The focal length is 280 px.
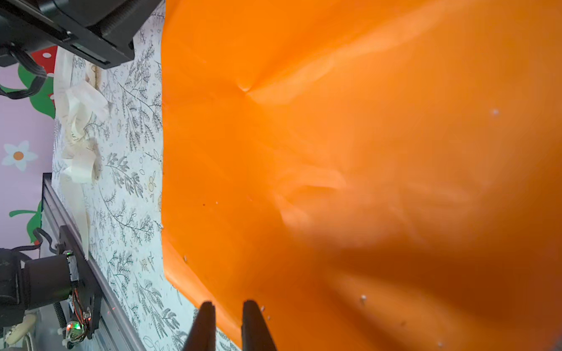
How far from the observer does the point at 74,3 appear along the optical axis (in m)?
0.115

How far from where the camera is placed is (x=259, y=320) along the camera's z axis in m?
0.082

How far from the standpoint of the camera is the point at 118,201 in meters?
0.302

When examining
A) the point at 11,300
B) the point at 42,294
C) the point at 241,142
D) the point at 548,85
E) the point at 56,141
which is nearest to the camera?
the point at 548,85

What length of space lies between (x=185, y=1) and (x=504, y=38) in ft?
0.404

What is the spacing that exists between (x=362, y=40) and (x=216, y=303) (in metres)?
0.101

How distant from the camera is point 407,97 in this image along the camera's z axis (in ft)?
0.302

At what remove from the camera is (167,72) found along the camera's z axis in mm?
134

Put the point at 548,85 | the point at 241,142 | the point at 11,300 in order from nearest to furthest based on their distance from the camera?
the point at 548,85, the point at 241,142, the point at 11,300

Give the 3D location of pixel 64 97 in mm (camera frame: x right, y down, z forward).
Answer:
(-338, -115, 383)

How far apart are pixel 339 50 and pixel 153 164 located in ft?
0.673

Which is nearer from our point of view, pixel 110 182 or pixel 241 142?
pixel 241 142

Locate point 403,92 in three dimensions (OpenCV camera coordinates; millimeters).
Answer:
(36, -24, 92)

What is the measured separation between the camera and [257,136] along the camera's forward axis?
127mm

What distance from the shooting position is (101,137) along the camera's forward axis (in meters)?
0.333

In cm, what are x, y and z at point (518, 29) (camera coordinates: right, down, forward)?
(5.7, -3.4, 7.9)

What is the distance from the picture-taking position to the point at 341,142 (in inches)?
4.19

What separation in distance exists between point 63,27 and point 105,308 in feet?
1.076

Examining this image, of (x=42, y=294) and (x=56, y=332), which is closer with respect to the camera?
(x=42, y=294)

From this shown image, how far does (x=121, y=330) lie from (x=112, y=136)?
8.20 inches

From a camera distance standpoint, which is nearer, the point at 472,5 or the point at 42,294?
the point at 472,5

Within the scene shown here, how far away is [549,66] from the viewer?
0.252 feet

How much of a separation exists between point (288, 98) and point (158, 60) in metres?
0.179
